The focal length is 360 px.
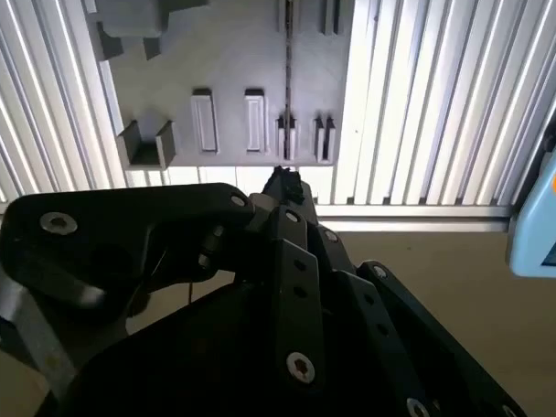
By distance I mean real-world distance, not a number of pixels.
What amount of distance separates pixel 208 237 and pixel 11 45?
329 millimetres

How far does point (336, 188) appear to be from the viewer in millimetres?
385

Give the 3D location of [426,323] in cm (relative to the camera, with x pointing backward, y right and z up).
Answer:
(-9.7, 4.0, -3.1)

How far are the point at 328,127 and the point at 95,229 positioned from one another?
276 millimetres

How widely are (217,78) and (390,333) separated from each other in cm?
28.5

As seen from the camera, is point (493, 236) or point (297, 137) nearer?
point (297, 137)

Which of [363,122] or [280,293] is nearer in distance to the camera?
[280,293]

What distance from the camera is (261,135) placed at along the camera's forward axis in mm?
336

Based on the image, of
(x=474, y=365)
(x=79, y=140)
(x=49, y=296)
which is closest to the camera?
(x=49, y=296)

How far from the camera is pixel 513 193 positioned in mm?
388

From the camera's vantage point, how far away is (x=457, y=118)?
1.125 ft

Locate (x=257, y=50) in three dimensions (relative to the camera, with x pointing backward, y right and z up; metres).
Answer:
(-0.304, -0.017, 0.134)

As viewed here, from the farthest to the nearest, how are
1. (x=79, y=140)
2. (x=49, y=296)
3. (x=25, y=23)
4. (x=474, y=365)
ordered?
(x=79, y=140)
(x=25, y=23)
(x=474, y=365)
(x=49, y=296)

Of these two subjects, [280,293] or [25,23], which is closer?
[280,293]

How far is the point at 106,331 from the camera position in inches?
2.62

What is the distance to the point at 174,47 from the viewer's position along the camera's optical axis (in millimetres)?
303

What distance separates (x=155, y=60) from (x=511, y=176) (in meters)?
0.370

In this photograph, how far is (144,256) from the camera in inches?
2.97

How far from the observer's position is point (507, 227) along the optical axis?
40.9cm

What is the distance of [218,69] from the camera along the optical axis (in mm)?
313

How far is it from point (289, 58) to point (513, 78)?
0.669ft

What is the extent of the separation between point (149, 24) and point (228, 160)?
0.190 metres

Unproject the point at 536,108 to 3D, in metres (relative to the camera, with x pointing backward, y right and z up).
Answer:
(-0.338, 0.245, 0.095)
